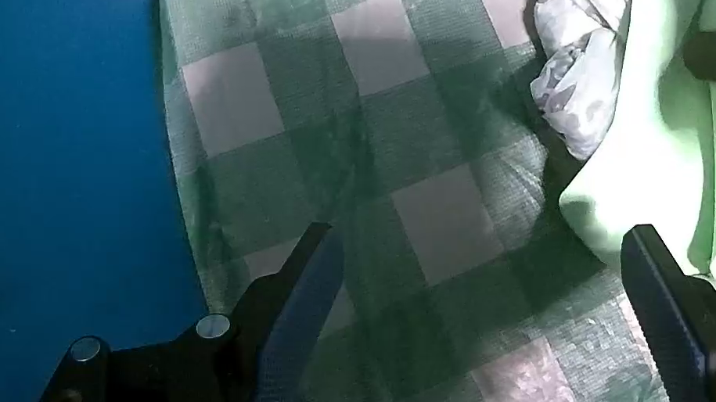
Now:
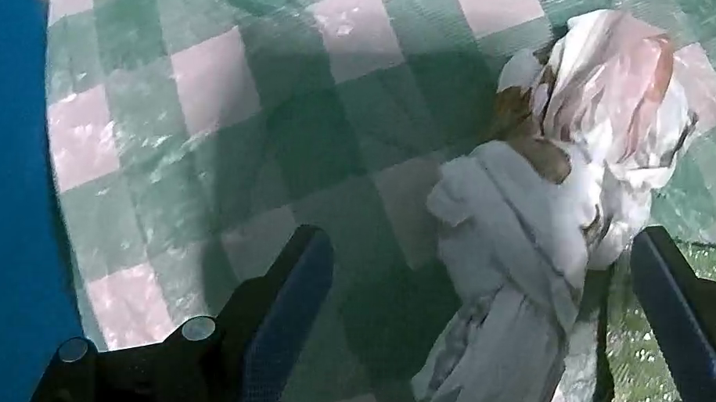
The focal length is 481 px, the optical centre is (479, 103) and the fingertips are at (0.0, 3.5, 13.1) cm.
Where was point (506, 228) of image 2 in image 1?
out of view
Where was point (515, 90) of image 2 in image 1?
out of view
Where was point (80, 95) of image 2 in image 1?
out of view
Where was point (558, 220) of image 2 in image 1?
out of view
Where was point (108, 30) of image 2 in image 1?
out of view
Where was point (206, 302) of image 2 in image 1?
[314, 74]
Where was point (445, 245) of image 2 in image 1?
[542, 8]
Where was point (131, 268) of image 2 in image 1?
[235, 48]
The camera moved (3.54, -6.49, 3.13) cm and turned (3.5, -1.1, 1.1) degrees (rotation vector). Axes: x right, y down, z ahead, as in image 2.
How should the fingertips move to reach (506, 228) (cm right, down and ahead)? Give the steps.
Match in image 1: out of view, so can't triangulate
Depth by eye ~ 12.6 cm
Right of the camera = (x - centre x) * depth / focal length = (506 - 479) * 12.6 / 481 = 0.7 cm
Down from the camera = (y - centre y) * depth / focal length = (228 - 103) * 12.6 / 481 = 3.3 cm
Offset = (right, down, depth) - fingertips = (0.7, 3.3, 12.6) - (0.0, 3.5, 13.1) = (0.7, -0.2, -0.5) cm
Between the fingers? yes
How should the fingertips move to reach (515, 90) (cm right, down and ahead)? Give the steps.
Match in image 1: out of view, so can't triangulate
Depth by eye ~ 15.4 cm
Right of the camera = (x - centre x) * depth / focal length = (515 - 479) * 15.4 / 481 = 1.2 cm
Down from the camera = (y - centre y) * depth / focal length = (90 - 103) * 15.4 / 481 = -0.4 cm
Offset = (right, down, depth) - fingertips = (1.2, -0.4, 15.4) - (0.0, 3.5, 13.1) = (1.2, -3.9, 2.3) cm
Between the fingers? no
